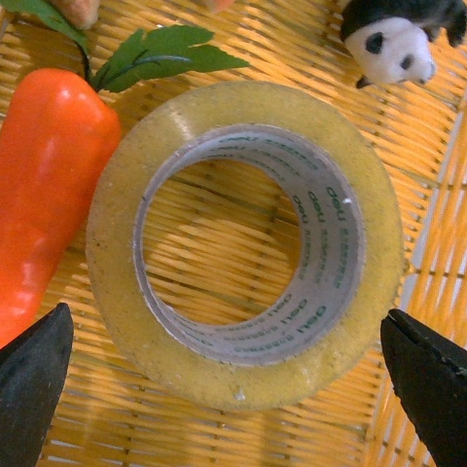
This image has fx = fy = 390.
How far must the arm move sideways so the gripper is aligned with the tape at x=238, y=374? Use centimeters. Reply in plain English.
0.7 centimeters to the right, approximately.
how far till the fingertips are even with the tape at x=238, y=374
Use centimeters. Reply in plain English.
1.0 centimeters or so.
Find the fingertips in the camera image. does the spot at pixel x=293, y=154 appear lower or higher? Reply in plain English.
The spot at pixel x=293, y=154 is higher in the camera image.
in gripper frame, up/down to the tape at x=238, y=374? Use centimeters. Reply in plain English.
Target offset 3.2 centimeters down.
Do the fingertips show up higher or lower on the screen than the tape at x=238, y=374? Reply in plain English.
The fingertips are higher in the photo.
